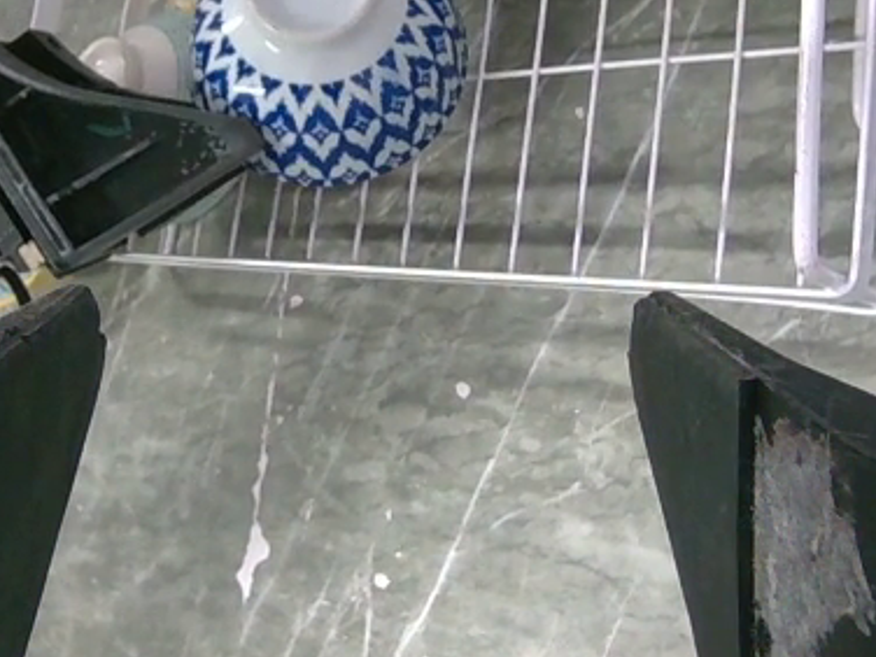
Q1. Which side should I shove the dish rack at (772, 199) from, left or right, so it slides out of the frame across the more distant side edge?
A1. Right.

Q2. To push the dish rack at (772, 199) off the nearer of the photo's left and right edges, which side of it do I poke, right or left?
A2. Left.

